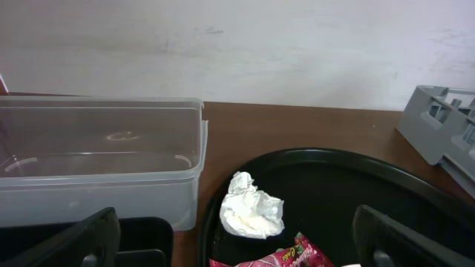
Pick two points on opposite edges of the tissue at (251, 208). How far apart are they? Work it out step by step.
True size ≈ 7.6 cm
Edges: (224, 197), (281, 220)
Apparent size = √((281 − 224)² + (220 − 197)²) = 61 px
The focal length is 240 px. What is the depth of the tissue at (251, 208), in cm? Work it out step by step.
Depth = focal length × true size / apparent size = 240 × 7.6 / 61 = 29.9 cm
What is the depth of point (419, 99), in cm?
49.2
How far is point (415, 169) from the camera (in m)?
0.430
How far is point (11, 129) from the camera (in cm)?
35.7
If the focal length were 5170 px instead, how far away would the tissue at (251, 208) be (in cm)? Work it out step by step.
Depth = focal length × true size / apparent size = 5170 × 7.6 / 61 = 644.1 cm
